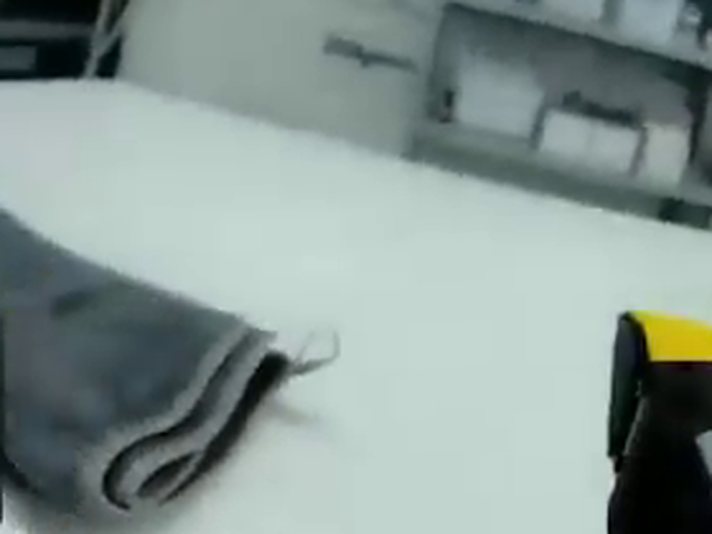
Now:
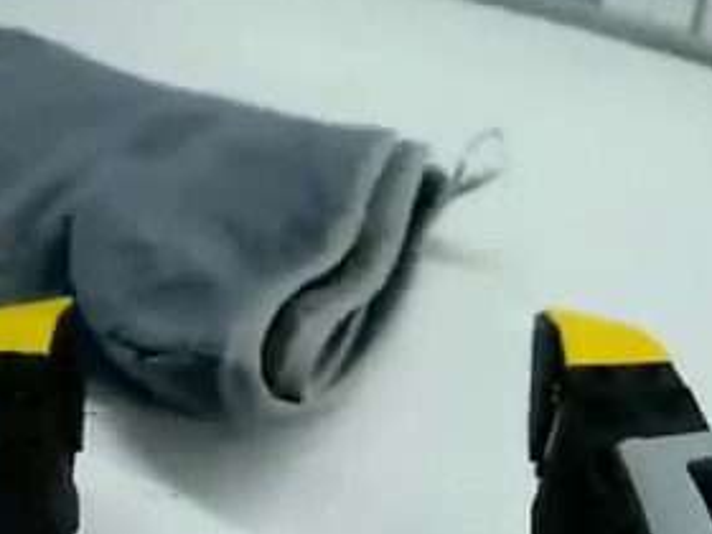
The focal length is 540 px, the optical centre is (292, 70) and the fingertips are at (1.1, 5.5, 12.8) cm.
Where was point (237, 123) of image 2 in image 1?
[129, 300]
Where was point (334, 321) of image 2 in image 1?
[158, 463]
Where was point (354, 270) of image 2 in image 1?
[188, 429]
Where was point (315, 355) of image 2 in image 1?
[140, 481]
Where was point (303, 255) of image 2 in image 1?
[154, 411]
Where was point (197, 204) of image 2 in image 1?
[84, 362]
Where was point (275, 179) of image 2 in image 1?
[149, 349]
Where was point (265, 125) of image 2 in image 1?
[149, 305]
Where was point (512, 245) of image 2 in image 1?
[347, 412]
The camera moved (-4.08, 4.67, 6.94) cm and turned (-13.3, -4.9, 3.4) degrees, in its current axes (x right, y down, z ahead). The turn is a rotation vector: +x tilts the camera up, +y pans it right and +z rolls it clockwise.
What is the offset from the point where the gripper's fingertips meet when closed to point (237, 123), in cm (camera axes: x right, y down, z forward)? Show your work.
In image 1: (129, 300)
Lens distortion: too large to triangulate
Depth ≈ 26.6 cm
Right of the camera = (x - centre x) * depth / focal length = (237 - 292) * 26.6 / 540 = -2.7 cm
Down from the camera = (y - centre y) * depth / focal length = (123 - 70) * 26.6 / 540 = 2.6 cm
Offset = (right, down, depth) - fingertips = (-2.7, 2.6, 26.6) - (1.1, 5.5, 12.8) = (-3.8, -2.9, 13.8) cm
Is that point where the fingertips would close? no
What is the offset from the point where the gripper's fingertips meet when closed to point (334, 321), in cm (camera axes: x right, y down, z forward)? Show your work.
In image 1: (158, 463)
Lens distortion: too large to triangulate
Depth ≈ 13.7 cm
Right of the camera ≈ 1.2 cm
Down from the camera ≈ 6.9 cm
Offset = (right, down, depth) - fingertips = (1.2, 6.9, 13.7) - (1.1, 5.5, 12.8) = (0.1, 1.4, 0.9) cm
Is that point where the fingertips would close? maybe
